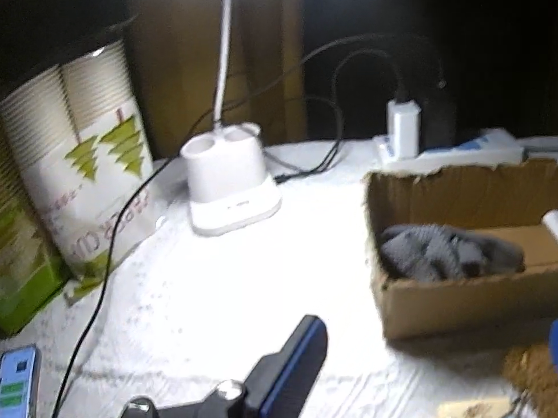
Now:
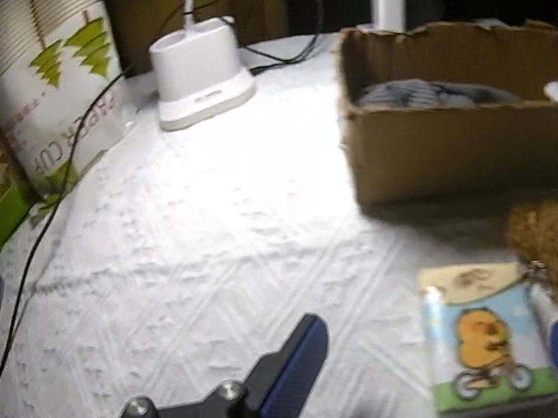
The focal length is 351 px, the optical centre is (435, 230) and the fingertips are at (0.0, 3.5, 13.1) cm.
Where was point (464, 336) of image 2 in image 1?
out of view
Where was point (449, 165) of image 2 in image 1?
[459, 315]
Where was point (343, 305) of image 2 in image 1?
out of view
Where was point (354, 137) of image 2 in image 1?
[387, 301]
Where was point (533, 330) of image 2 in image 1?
out of view
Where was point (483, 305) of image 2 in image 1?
out of view
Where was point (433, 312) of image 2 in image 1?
out of view
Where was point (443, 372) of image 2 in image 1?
out of view
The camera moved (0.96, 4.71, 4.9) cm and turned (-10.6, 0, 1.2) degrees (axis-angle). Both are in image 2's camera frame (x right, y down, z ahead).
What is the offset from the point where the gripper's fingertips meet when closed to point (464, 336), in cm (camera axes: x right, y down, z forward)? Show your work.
Same point in image 1: out of view, so can't triangulate
Estimated depth ≈ 12.5 cm
Right of the camera ≈ 1.1 cm
Down from the camera ≈ 4.0 cm
Offset = (right, down, depth) - fingertips = (1.1, 4.0, 12.5) - (0.0, 3.5, 13.1) = (1.1, 0.5, -0.6) cm
Is that point where the fingertips would close? yes
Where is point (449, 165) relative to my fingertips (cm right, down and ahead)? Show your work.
Same point in image 1: (459, 315)
Lens distortion: small
With the camera's turn undone = (459, 315) rotated by (10.6, 0, -1.2) degrees = (459, 248)
Shift in y = 248 - 165 = 83 px
Pixels from centre = 248 - 230 = 18 px
Depth = (focal length · move down - pixels from centre · move ahead) / shift = (351 · 4.71 - 18 · 4.9) / 83 = (1653.21 - 88.2) / 83 = 1565.01 / 83 = 18.9 cm
Right of the camera = (x - centre x) · depth / focal length = (449 - 435) · 18.9 / 351 = 0.8 cm
Down from the camera = (y - centre y) · depth / focal length = (165 - 230) · 18.9 / 351 = -3.5 cm
Offset = (right, down, depth) - fingertips = (0.8, -3.5, 18.9) - (0.0, 3.5, 13.1) = (0.8, -7.0, 5.8) cm
Is that point where the fingertips would close? no
